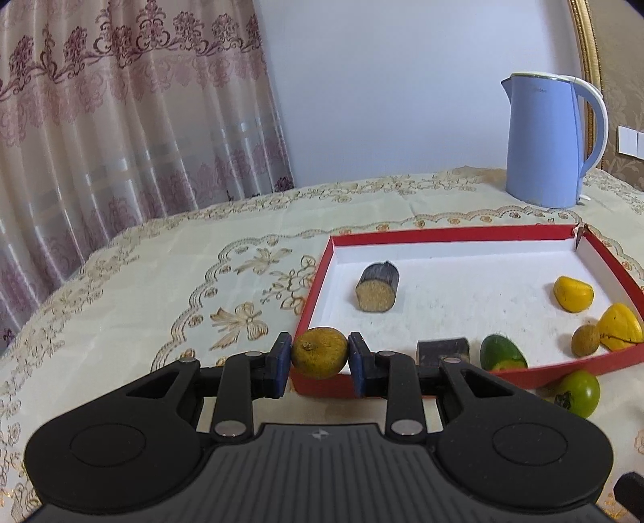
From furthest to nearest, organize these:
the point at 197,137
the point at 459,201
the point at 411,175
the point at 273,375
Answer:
the point at 197,137 > the point at 411,175 > the point at 459,201 > the point at 273,375

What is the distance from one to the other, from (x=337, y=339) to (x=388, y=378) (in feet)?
0.176

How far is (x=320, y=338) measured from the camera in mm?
139

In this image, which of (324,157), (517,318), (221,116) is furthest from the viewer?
(324,157)

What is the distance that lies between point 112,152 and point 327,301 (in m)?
0.814

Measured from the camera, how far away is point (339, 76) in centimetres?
101.0

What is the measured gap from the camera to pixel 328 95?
1.077 m

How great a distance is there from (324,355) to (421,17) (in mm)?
1152

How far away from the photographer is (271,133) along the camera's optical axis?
123.9cm

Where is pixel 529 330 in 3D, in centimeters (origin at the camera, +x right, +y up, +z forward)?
(17.5, -5.2, 20.3)

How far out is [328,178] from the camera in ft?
4.224

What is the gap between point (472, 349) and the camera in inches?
8.00

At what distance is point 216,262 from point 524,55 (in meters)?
1.101

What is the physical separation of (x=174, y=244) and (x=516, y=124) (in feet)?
2.085

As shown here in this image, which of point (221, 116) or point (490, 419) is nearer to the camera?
point (490, 419)

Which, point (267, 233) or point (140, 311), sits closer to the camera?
point (140, 311)

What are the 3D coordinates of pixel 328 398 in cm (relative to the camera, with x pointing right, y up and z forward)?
(0.6, -9.0, 19.5)

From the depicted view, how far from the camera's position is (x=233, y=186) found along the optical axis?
1.152 m

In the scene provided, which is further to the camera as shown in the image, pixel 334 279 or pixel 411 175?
pixel 411 175

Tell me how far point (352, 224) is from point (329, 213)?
0.061 m

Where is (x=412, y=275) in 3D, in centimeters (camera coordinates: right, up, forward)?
(9.4, -0.8, 29.7)

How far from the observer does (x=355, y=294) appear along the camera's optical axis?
289mm

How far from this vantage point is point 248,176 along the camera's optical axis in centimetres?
120.2
